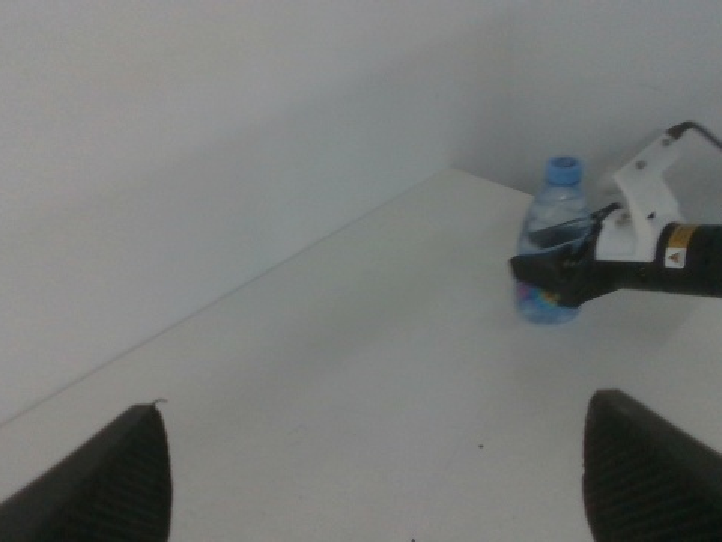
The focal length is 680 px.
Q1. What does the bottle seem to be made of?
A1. Clear plastic

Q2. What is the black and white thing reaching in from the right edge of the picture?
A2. It looks like a robot arm with a black gripper on its end.

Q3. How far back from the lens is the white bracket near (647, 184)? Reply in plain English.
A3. 20.6 inches from the camera.

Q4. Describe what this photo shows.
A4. A robotic gripper reaches in from the right to a clear bottle with a blue cap on a plain white surface, with dark blurry gripper fingers in the bottom corners.

